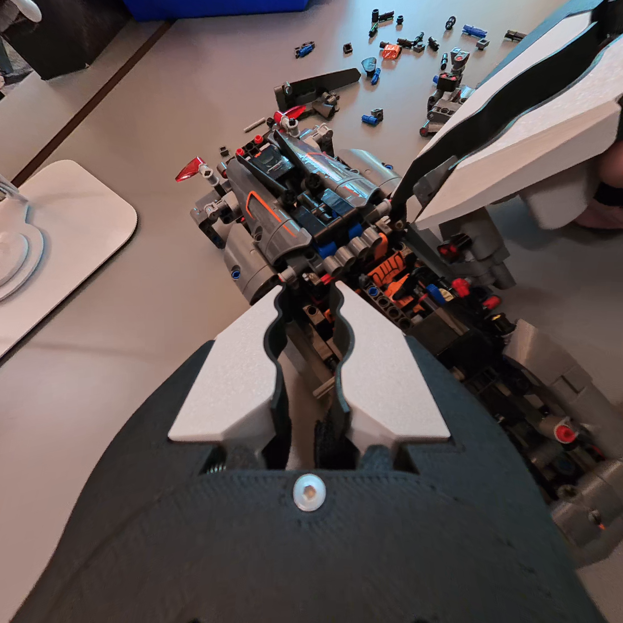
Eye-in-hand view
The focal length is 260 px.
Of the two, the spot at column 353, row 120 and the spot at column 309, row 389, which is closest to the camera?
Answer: the spot at column 309, row 389
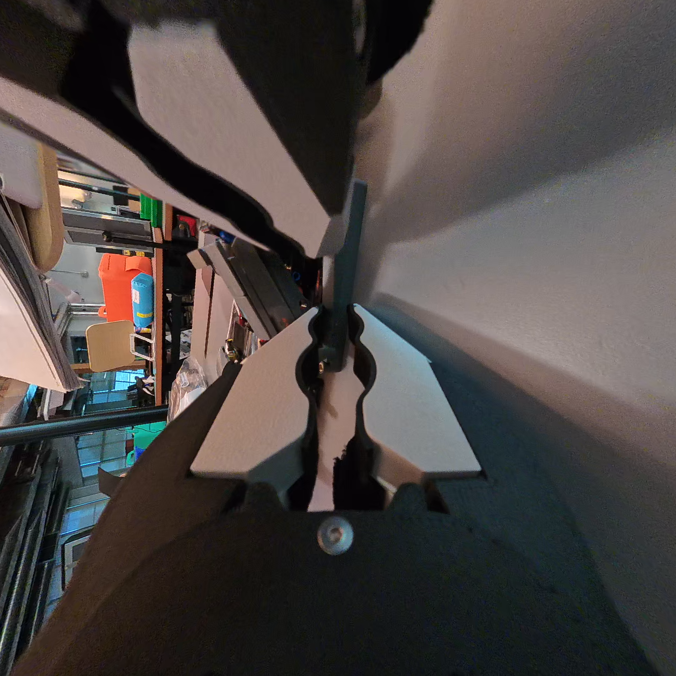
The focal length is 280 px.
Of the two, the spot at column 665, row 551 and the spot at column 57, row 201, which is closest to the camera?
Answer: the spot at column 665, row 551
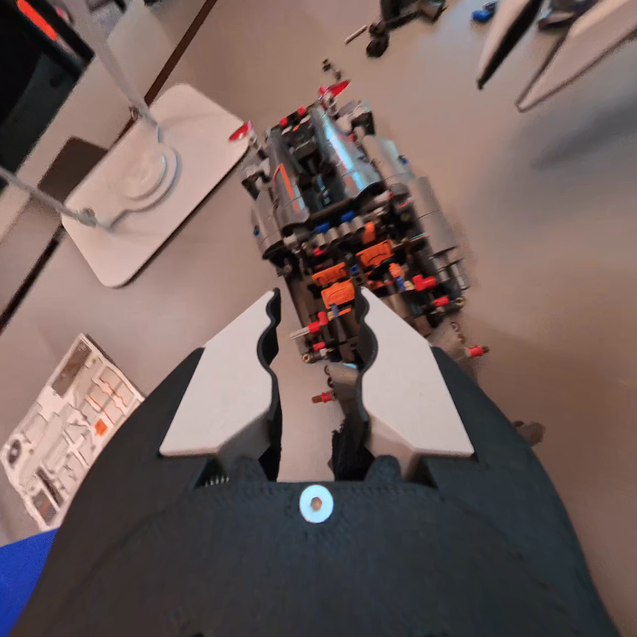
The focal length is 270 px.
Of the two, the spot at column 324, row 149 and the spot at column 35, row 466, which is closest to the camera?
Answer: the spot at column 324, row 149
